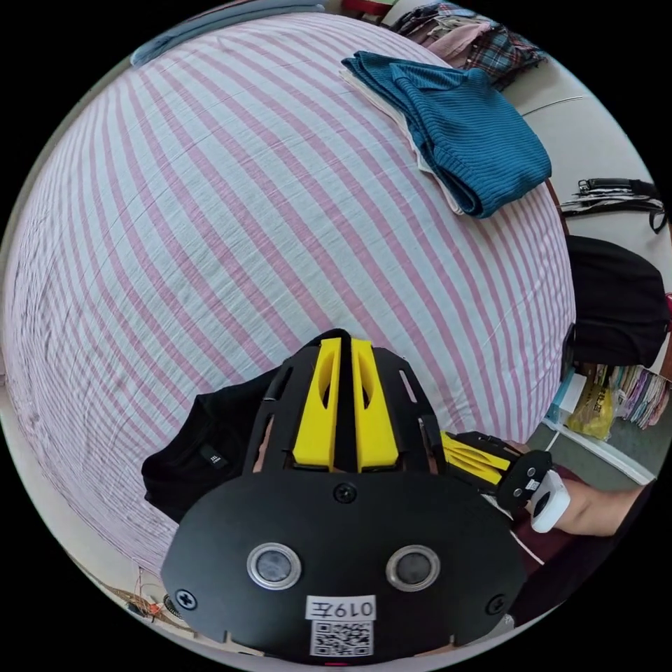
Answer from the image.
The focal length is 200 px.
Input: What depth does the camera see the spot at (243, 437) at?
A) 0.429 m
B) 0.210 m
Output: B
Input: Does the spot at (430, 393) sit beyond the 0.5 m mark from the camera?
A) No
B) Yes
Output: A
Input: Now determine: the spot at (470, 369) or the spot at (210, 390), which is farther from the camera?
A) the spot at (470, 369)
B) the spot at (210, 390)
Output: A
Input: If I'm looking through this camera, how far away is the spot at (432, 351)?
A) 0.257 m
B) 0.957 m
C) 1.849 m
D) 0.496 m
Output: A
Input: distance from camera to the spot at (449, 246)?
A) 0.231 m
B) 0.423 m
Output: A
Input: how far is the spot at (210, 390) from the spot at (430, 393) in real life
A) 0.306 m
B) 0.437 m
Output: A
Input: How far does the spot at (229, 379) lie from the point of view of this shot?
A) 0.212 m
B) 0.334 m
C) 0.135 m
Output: A
